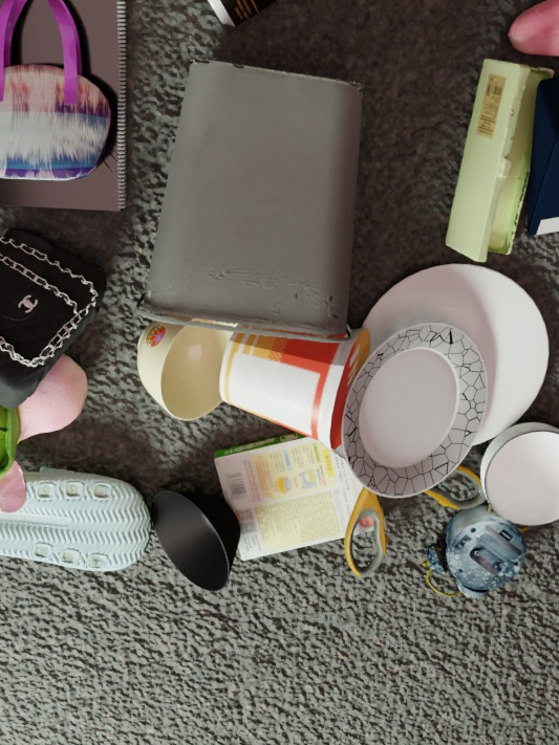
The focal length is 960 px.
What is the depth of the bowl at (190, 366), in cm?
98.0
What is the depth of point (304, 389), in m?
0.907
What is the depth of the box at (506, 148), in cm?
94.5
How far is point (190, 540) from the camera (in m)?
1.025
